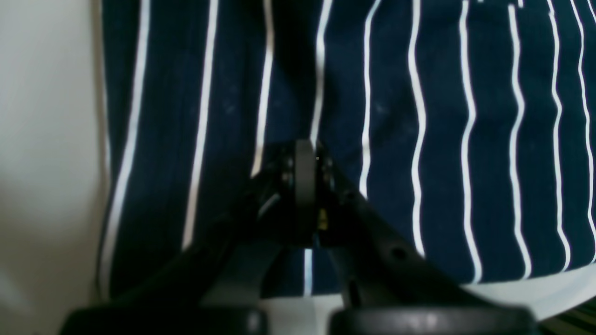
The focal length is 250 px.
Q1. Measure how much further back point x=434, y=56 is relative to point x=262, y=197. Use centimeters. Tell me briefly.
A1. About 4.9 centimetres.

Q2. is point x=135, y=263 behind point x=423, y=76 depth-wise
(Y/N)
A2. N

Q3. I'd like the distance from the camera to point x=401, y=36. Use centimeters. Tell me briefly.
A3. Looks like 12.8 centimetres.

Q4. depth from camera for point x=161, y=157
Use centimeters. Tell me briefly.
A4. Point x=161, y=157 sits about 10.7 centimetres away.

Q5. Give me the depth of point x=127, y=148. Use centimeters. Tell me briefly.
A5. The camera is 10.2 centimetres from point x=127, y=148.

